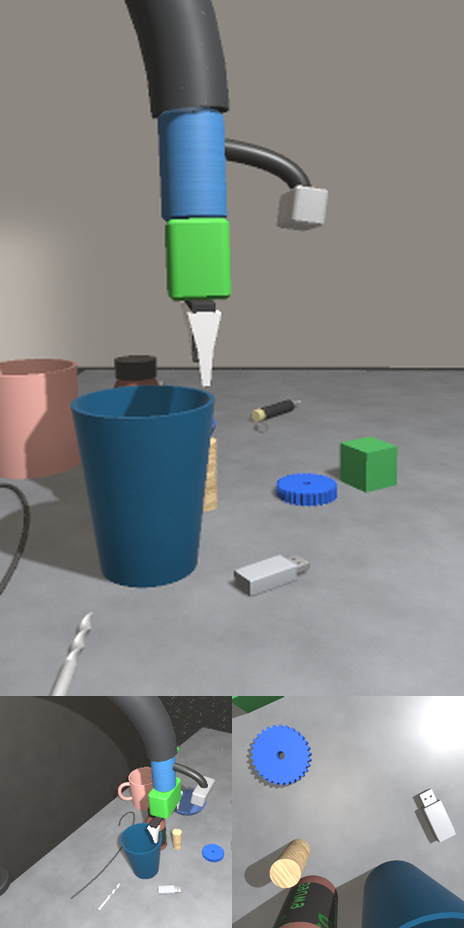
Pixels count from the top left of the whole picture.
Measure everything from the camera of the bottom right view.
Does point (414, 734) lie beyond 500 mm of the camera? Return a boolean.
False
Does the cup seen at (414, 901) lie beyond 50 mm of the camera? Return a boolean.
True
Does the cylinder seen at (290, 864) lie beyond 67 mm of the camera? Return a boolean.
True
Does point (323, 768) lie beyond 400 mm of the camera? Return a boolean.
False
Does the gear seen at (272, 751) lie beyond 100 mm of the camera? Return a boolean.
True
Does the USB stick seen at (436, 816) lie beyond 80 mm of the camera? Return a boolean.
True
